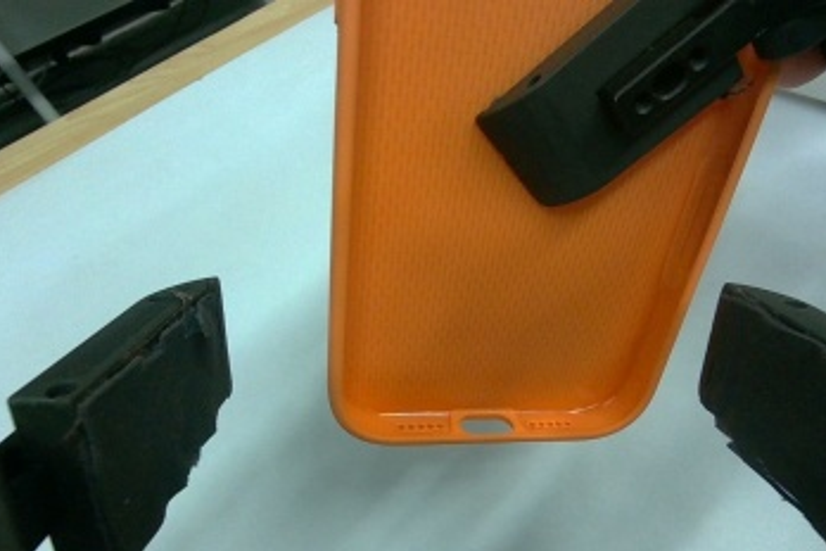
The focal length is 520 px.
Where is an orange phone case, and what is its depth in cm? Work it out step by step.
Location: (511, 302)
Opposite edges: (335, 218), (717, 227)
Size in pixels = sqrt((717 - 335)^2 + (227 - 218)^2) = 382 px
Actual size ≈ 7.9 cm
Distance from the camera = focal length * actual size / size in pixels = 520 * 7.9 / 382 = 10.8 cm
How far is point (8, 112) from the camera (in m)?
1.586
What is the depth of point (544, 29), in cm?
9.1
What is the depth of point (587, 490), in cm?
17.2
